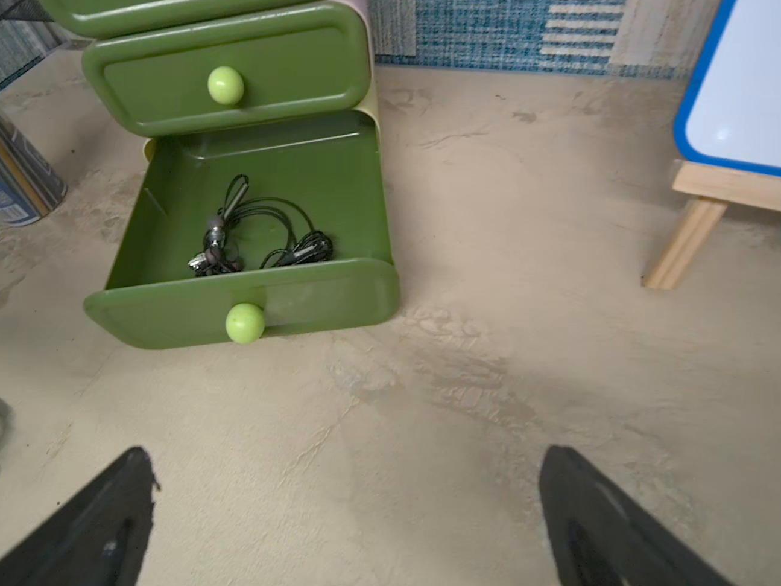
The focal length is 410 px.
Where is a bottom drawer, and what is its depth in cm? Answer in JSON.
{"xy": [309, 160], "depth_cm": 40.1}
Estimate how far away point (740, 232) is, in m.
0.288
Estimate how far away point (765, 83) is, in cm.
19.7
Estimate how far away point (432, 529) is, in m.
0.213
